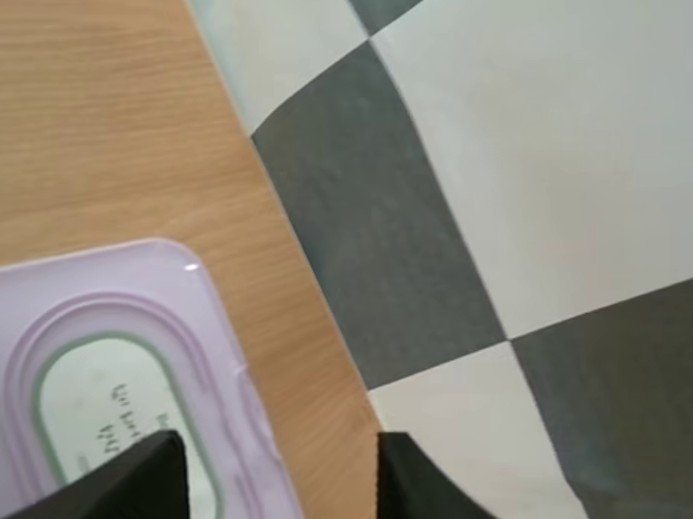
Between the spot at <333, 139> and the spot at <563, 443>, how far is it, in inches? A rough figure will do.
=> approximately 7 in
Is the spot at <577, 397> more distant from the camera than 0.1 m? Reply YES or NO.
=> YES
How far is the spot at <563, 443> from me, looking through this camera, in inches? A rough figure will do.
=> approximately 10 in
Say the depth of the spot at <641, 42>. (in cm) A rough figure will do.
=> approximately 19 cm
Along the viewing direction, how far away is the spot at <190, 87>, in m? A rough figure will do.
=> approximately 0.30 m
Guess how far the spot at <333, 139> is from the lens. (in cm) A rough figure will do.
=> approximately 30 cm
